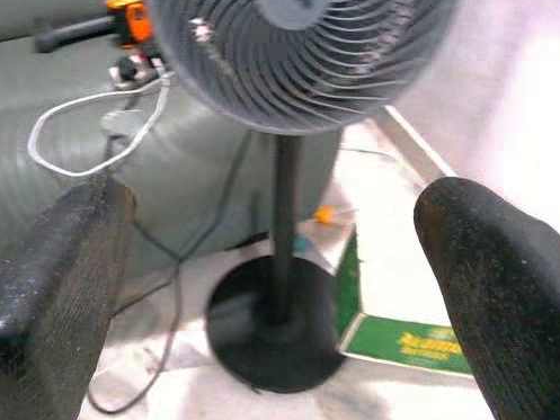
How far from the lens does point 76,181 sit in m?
0.615

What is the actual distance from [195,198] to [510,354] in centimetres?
64.2

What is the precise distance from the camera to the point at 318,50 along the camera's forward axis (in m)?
0.364

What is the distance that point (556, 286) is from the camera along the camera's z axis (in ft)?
0.212

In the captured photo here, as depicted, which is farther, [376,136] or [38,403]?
[376,136]

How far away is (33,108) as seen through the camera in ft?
2.259

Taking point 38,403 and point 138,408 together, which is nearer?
point 38,403

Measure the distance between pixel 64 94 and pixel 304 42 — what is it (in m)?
0.532

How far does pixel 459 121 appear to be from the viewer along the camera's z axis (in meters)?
1.008

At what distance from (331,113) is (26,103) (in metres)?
0.574

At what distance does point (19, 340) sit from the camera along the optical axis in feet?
0.188

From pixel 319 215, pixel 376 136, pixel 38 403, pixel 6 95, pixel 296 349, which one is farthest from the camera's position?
pixel 376 136

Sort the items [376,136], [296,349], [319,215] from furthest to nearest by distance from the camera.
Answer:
1. [376,136]
2. [319,215]
3. [296,349]

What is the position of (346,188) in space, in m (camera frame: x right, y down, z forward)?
(0.165, -0.055, 1.151)

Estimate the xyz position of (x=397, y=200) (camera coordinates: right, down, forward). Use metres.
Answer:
(0.283, -0.023, 1.128)

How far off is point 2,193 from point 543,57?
34.49 inches

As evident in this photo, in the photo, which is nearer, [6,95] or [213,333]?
[6,95]

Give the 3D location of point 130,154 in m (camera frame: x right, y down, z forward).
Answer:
(-0.212, -0.078, 0.630)

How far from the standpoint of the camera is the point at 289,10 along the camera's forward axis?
0.339 m

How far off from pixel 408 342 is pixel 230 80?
0.581m

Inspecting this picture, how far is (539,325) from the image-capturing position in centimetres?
6.6

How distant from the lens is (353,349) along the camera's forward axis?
0.829 metres

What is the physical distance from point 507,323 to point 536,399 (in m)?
0.010
